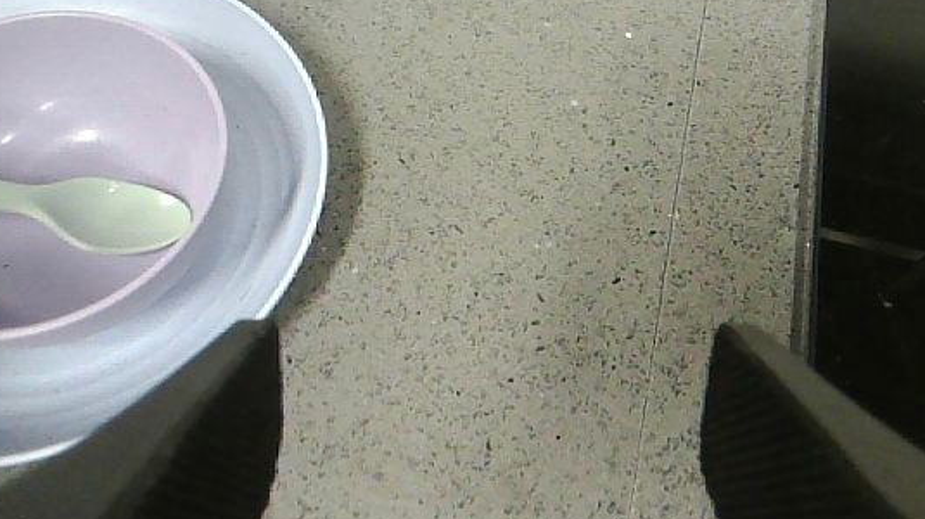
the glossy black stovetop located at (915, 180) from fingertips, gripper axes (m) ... 0.192 to the right / 0.077 down / 0.263 forward
